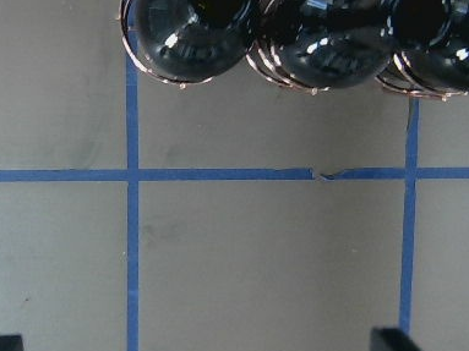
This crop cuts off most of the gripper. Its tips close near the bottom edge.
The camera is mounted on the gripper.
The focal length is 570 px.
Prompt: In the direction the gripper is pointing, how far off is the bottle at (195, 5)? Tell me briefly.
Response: 7.3 centimetres or so.

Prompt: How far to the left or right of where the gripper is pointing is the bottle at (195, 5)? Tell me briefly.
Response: Should be 0.5 centimetres to the right.

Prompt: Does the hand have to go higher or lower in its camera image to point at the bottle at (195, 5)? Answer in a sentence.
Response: Shift up.

